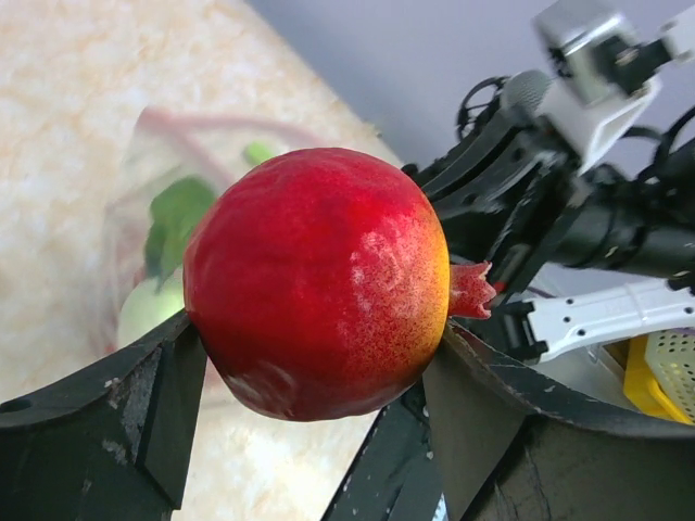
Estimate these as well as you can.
Prompt: How wide is the red fruit at pixel [321, 281], for grasping purposes?
Response: approximately 68 mm

Prompt: What is the distance between the camera and the red fruit at pixel [321, 281]?
Response: approximately 102 mm

